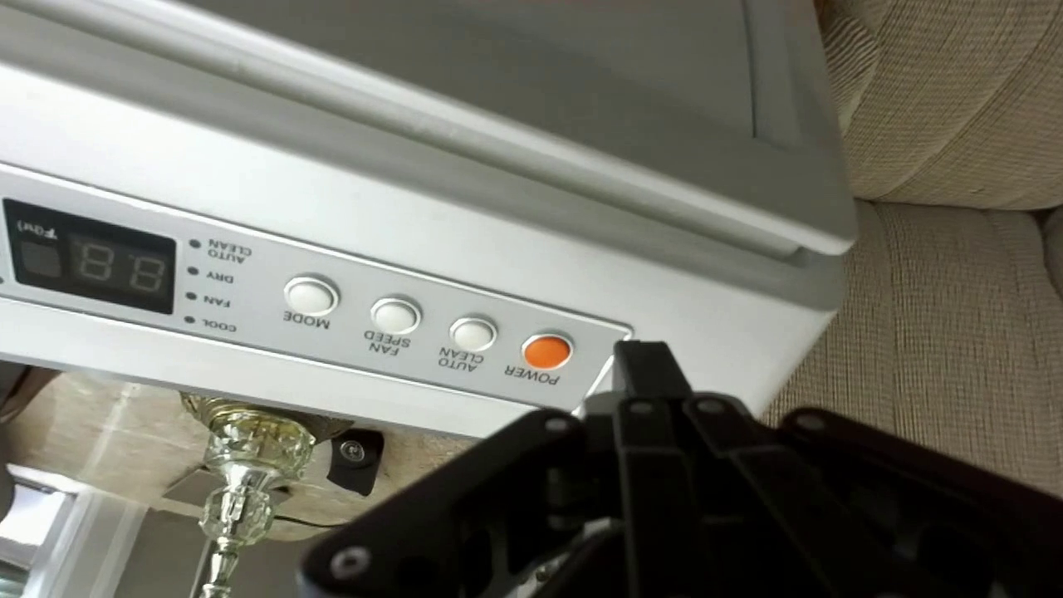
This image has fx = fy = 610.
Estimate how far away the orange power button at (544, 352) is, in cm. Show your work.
Real size ≈ 1.7 cm
Edges: (522, 352), (571, 352)
Size in pixels = 571 - 522 = 49 px
Distance from the camera = focal length * real size / size in pixels = 610 * 1.7 / 49 = 21.2 cm
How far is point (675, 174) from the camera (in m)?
0.179
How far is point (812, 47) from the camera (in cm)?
24.6
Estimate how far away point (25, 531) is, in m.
1.026
